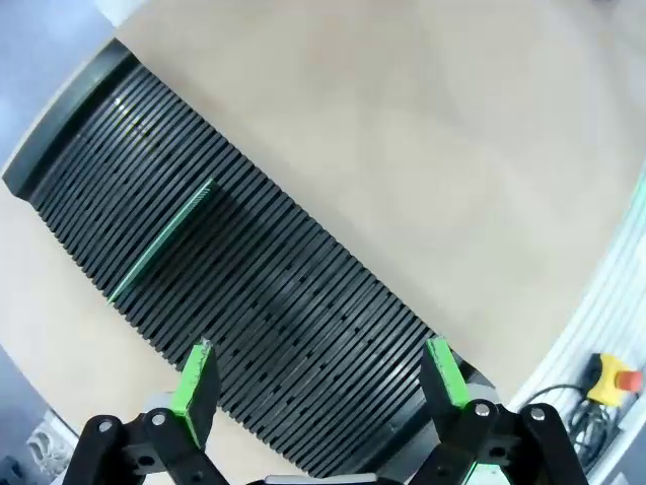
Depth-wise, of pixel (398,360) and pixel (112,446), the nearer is pixel (112,446).
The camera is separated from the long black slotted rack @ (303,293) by 30.7 cm.
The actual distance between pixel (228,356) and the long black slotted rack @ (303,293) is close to 8.6 cm.
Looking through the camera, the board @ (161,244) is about 29.6 cm away.
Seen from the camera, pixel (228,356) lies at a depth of 30.0 cm.
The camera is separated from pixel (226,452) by 30.2 cm.
